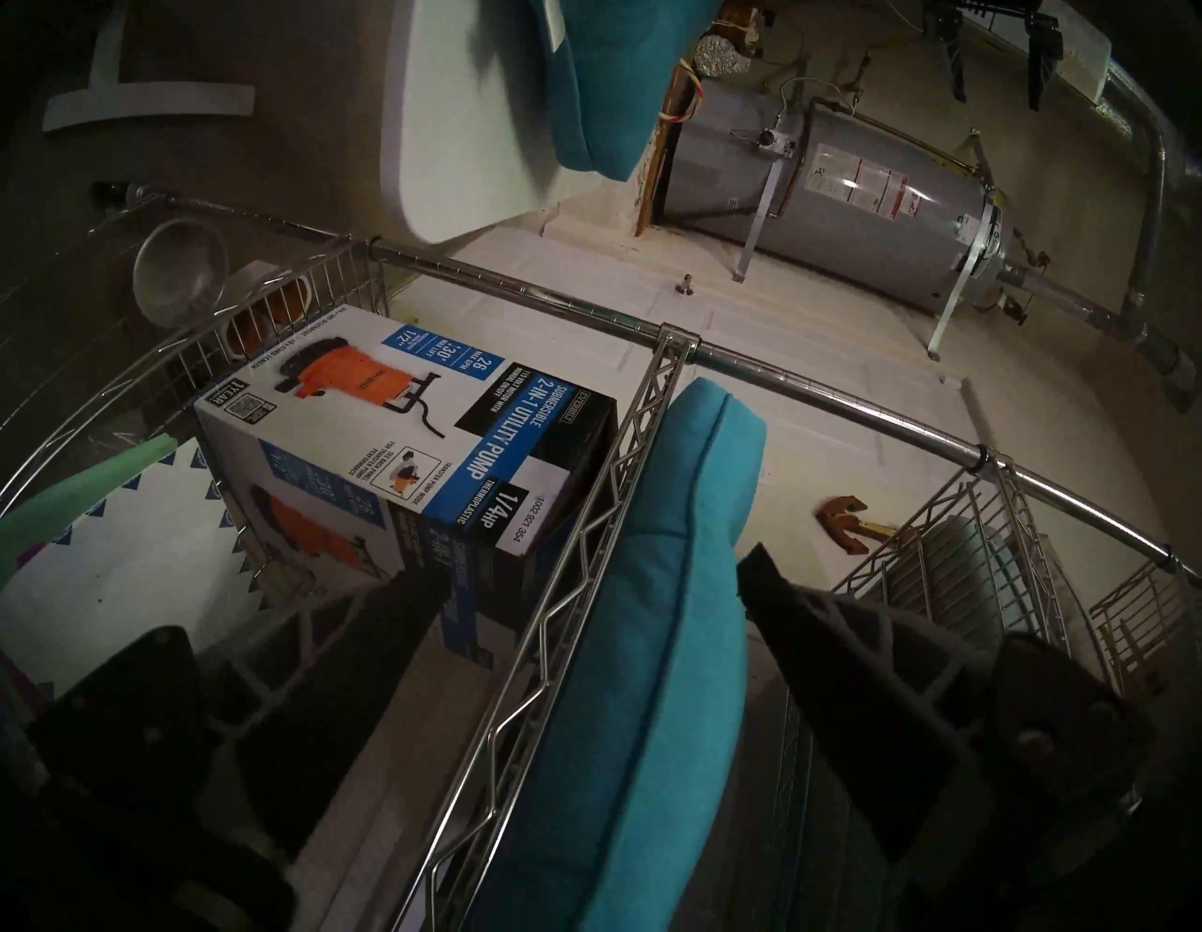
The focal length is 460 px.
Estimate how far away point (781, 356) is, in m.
1.527
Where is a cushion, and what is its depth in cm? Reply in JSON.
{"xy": [669, 618], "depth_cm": 21.9}
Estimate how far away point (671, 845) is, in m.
0.160
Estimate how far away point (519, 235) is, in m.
1.799
